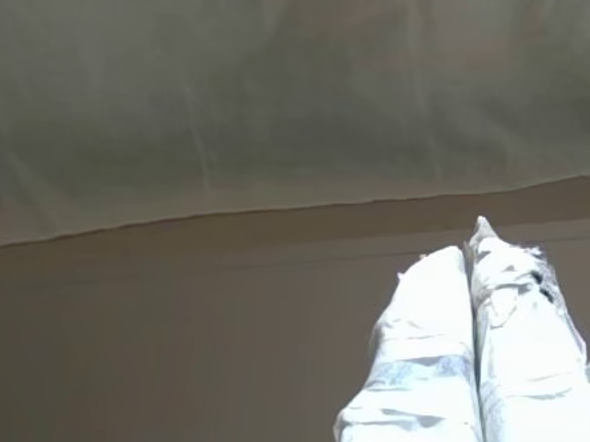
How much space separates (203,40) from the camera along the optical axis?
54.6 centimetres

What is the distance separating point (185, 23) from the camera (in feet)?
1.775

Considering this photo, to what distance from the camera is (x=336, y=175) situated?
0.561 m

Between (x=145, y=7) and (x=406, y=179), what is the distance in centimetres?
18.8

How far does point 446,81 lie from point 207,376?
25.1 centimetres

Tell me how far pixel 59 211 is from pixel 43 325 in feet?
0.238

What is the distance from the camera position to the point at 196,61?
55.2cm

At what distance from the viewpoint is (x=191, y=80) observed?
55.7cm

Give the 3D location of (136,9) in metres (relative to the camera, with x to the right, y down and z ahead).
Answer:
(-0.090, -0.122, 0.534)

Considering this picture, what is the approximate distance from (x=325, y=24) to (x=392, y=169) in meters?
0.098

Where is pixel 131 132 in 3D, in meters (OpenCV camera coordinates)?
(-0.100, -0.054, 0.564)

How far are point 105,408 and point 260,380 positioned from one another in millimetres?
109

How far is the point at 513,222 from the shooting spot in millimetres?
529

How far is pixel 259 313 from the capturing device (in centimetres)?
55.6

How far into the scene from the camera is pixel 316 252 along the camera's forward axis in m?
0.531

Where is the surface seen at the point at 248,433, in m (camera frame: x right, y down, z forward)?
(-0.033, 0.155, 0.619)

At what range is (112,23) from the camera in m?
0.536
